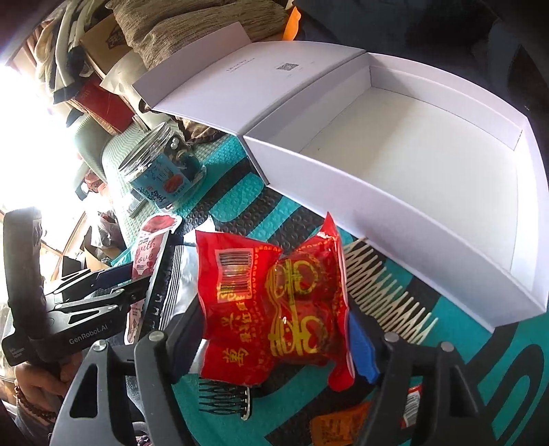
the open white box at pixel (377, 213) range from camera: 0.100 meters.
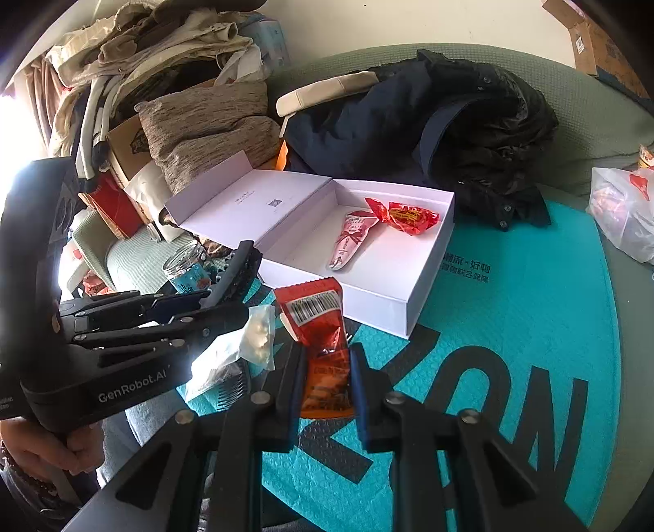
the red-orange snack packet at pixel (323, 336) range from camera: 0.118 meters.
